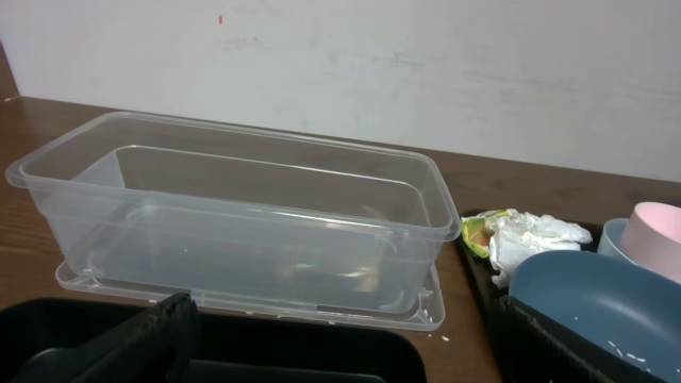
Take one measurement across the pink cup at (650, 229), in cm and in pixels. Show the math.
True span ≈ 6.7 cm
Endpoints: (650, 202), (650, 269)
Apparent span = 269 - 202 = 67 px
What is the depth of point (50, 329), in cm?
23.3
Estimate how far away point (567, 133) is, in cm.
61.3
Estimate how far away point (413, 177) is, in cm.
34.6
